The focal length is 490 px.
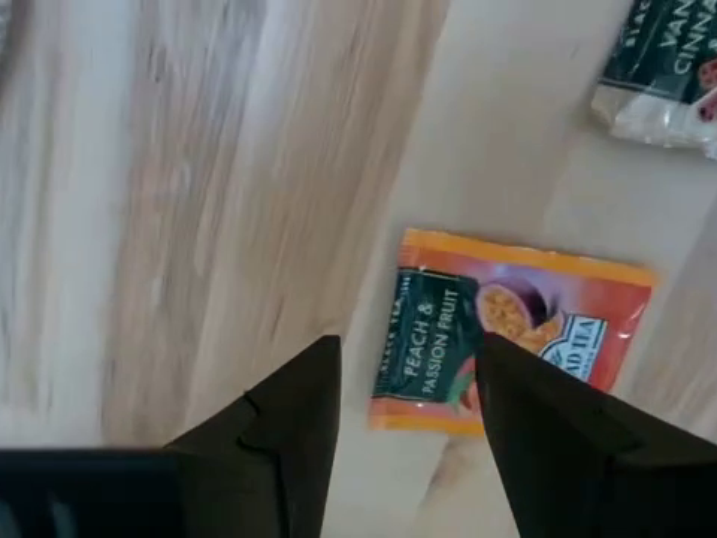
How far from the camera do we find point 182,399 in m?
0.161

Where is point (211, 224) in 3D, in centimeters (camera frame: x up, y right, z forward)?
(1.3, -4.2, 14.0)

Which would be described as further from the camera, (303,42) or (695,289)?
(695,289)

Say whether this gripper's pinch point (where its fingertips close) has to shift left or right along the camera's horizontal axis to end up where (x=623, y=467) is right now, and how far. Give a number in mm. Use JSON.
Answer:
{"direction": "right", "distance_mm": 18}

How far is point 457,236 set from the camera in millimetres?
140

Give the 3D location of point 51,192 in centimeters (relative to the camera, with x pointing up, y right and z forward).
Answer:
(2.2, -8.7, 13.8)

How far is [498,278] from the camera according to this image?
0.144 meters

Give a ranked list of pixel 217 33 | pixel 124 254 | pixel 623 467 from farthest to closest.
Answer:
pixel 124 254 > pixel 217 33 > pixel 623 467

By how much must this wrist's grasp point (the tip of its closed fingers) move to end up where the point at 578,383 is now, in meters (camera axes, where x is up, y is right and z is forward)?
(0.002, 0.024, -0.031)

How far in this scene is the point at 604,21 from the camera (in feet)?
0.394

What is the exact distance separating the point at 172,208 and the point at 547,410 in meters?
0.112

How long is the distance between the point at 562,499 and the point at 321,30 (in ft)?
0.376

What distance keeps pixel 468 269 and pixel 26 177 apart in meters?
0.128

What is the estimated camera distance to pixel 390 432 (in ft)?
0.538

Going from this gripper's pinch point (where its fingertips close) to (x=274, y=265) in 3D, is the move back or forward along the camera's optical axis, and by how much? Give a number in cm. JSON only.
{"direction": "forward", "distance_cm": 3.5}

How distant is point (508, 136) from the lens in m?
0.130

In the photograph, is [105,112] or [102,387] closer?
[105,112]

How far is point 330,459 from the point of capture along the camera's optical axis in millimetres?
94

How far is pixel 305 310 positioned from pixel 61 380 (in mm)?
85

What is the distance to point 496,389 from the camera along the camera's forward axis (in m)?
0.090

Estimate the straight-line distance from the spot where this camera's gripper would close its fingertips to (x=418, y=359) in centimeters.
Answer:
4.6

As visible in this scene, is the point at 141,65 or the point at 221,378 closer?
the point at 141,65

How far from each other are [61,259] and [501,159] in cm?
13.1

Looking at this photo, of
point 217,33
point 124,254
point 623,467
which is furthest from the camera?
point 124,254

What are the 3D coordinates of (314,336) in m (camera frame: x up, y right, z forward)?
(-0.021, -0.014, 0.152)

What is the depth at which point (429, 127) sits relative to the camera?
130 millimetres

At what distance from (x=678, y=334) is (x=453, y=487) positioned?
0.091m
